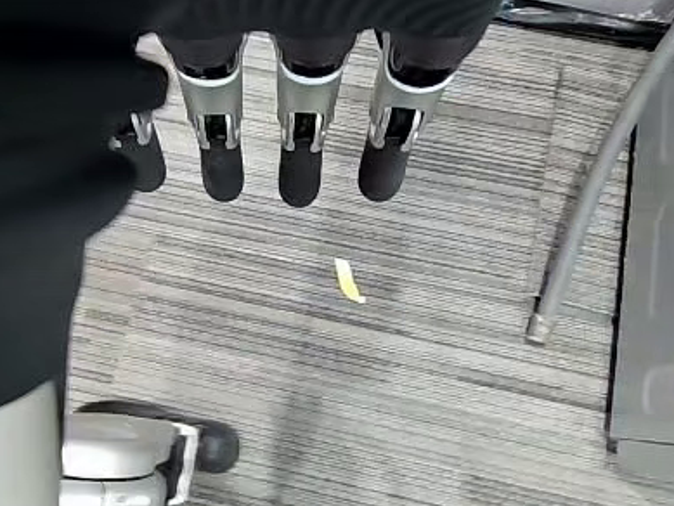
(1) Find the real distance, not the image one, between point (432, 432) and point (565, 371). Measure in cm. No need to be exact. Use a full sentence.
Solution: Between point (432, 432) and point (565, 371), the distance is 17 cm.
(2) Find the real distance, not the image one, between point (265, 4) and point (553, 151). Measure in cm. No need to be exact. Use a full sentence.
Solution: Between point (265, 4) and point (553, 151), the distance is 74 cm.
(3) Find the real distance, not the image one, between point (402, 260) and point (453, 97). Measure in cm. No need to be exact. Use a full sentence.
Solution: Between point (402, 260) and point (453, 97), the distance is 24 cm.
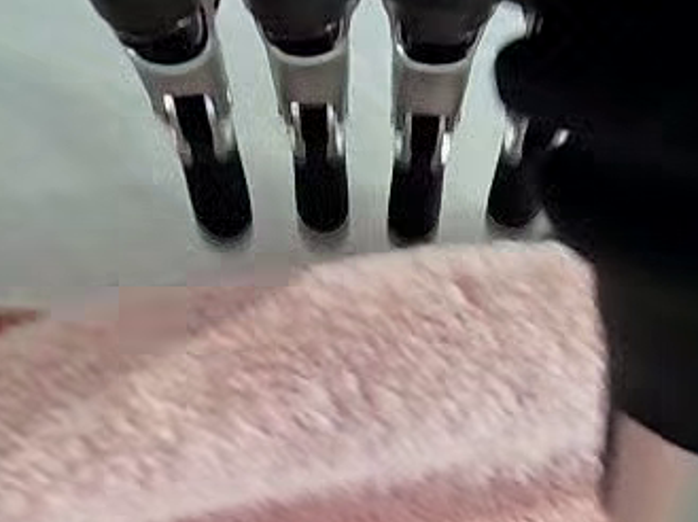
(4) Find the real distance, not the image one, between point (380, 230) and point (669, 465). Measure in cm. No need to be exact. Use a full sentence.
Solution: Between point (380, 230) and point (669, 465), the distance is 11 cm.
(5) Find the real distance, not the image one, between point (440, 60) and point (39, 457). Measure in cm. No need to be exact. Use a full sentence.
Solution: Between point (440, 60) and point (39, 457), the distance is 9 cm.
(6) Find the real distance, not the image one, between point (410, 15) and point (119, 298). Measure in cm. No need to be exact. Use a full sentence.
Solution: Between point (410, 15) and point (119, 298), the distance is 6 cm.
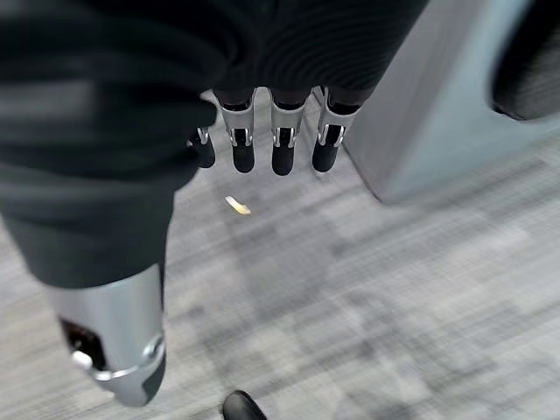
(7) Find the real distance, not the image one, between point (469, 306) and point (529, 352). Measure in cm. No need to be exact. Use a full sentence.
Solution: Between point (469, 306) and point (529, 352), the distance is 14 cm.
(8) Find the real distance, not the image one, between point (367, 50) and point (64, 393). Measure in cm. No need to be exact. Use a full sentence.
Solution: Between point (367, 50) and point (64, 393), the distance is 92 cm.
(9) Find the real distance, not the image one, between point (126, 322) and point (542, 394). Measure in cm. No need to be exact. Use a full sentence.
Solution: Between point (126, 322) and point (542, 394), the distance is 80 cm.
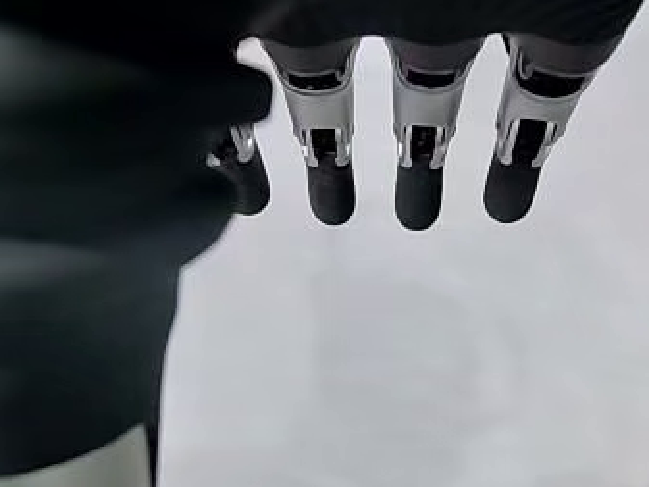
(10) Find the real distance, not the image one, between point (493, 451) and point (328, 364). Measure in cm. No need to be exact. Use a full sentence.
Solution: Between point (493, 451) and point (328, 364), the distance is 17 cm.
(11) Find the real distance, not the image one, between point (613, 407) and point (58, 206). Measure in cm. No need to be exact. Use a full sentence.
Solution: Between point (613, 407) and point (58, 206), the distance is 54 cm.
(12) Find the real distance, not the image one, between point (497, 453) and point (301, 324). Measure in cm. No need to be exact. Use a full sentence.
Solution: Between point (497, 453) and point (301, 324), the distance is 21 cm.
